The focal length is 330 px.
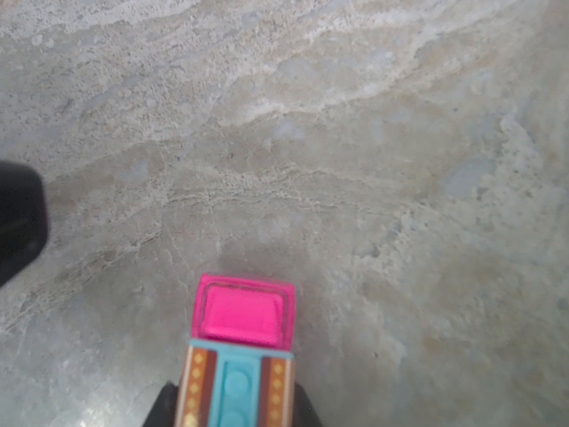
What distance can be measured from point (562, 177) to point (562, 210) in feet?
0.036

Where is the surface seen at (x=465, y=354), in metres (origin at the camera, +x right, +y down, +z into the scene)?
(0.055, 0.041, 0.114)

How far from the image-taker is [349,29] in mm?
147

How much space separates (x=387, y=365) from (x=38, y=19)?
0.675 feet

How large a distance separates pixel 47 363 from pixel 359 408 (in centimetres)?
10.6

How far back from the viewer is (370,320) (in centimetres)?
11.5

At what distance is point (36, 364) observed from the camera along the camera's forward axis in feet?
0.346

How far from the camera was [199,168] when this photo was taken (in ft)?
0.419

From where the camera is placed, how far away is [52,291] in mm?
112

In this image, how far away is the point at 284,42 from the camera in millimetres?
144

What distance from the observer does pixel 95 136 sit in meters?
0.130

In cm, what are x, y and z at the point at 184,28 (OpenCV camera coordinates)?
(-4.6, -7.8, 14.5)

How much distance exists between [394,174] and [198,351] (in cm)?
9.1

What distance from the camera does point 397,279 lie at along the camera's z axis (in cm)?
11.9

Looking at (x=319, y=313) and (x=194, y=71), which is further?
(x=194, y=71)

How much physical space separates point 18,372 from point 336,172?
0.436ft

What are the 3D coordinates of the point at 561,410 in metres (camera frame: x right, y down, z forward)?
(0.079, 0.054, 0.111)

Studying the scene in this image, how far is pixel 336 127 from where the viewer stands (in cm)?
13.4

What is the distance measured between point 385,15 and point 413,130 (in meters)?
0.051

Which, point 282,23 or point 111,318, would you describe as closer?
point 111,318

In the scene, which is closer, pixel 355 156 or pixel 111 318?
pixel 111 318
